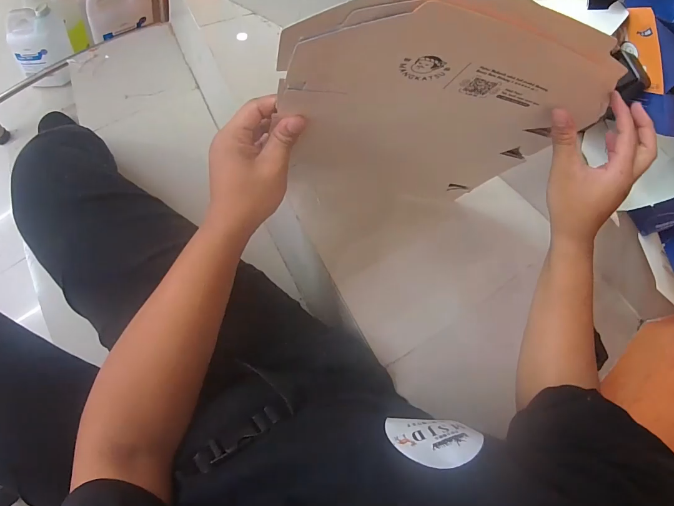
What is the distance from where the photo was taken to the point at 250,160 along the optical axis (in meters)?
0.321

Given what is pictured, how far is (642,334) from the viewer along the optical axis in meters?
0.571

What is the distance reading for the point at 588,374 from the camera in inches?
13.29

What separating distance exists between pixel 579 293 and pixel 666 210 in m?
0.272

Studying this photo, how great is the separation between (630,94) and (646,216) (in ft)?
0.606

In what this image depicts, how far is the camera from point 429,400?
46.6cm

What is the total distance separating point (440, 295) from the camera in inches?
20.17

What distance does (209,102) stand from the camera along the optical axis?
664 mm

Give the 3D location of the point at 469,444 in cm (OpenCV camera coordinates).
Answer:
(9.5, 13.8, 24.3)

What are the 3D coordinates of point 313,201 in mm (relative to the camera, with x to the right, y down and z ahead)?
(-31, -65, 491)

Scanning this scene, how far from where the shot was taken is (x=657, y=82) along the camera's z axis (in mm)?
348

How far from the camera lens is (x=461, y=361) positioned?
0.498m

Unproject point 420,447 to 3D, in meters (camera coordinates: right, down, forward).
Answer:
(0.058, 0.136, 0.242)

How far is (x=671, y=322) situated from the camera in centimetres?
54.4

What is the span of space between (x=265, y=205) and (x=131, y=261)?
0.159 meters

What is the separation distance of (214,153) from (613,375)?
2.351 ft

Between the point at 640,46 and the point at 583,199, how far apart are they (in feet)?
1.035
